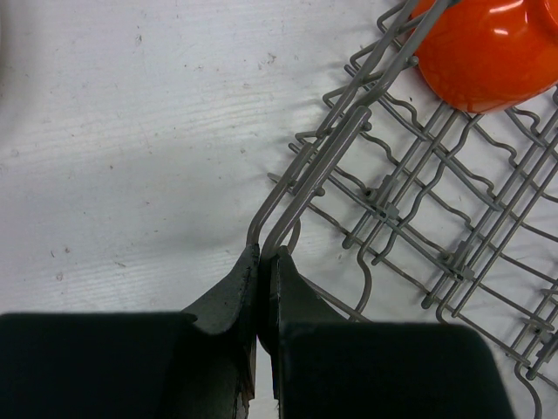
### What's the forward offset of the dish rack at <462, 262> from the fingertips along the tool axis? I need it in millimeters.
58 millimeters

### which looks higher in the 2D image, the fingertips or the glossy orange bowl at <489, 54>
The glossy orange bowl at <489, 54>

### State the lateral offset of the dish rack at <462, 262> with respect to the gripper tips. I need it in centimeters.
Right 14.1 centimeters

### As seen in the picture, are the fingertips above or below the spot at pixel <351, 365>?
Above

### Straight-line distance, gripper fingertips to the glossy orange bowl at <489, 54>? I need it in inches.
6.4 inches

